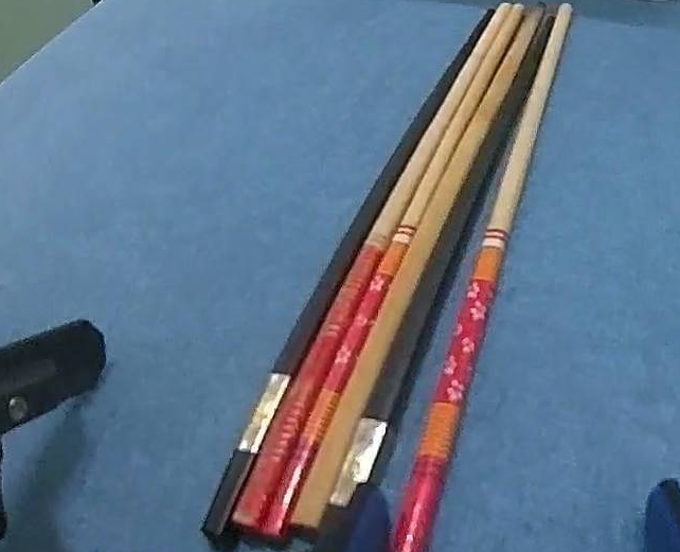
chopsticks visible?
Yes.
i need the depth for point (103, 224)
~22.1 cm.
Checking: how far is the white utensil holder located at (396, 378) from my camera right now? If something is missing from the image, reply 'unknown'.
unknown
